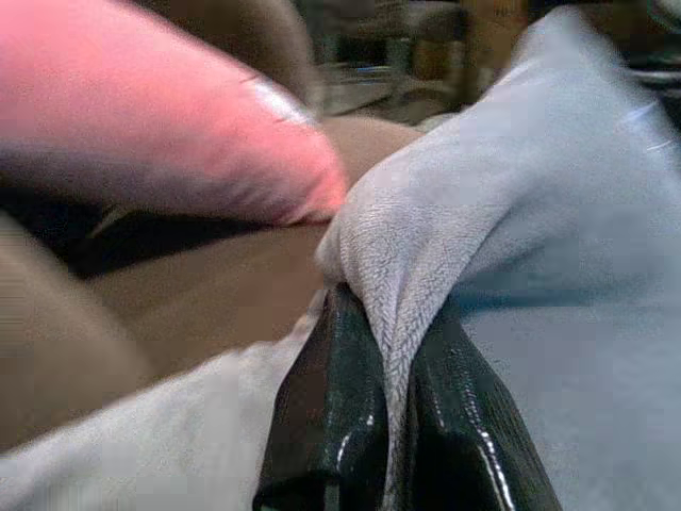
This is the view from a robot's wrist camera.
The camera's distance to the point at <553, 454> comes out to 8.5cm.
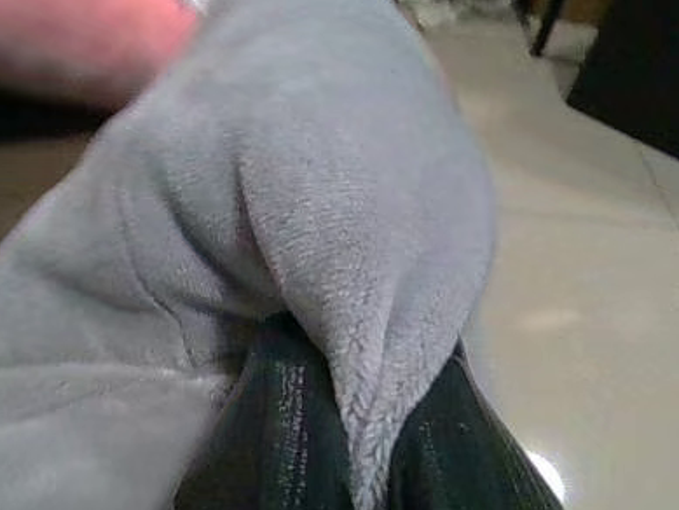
The camera's distance to the grey pillow near <297, 201> comes out to 8.5cm.
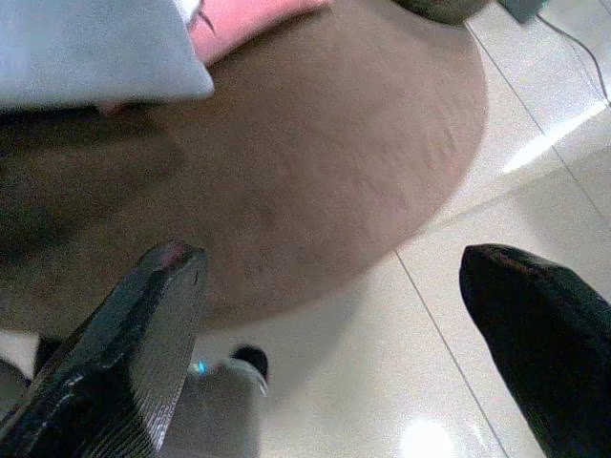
The camera's distance to the pale tiled floor near <457, 382> comes out to 72.1cm.
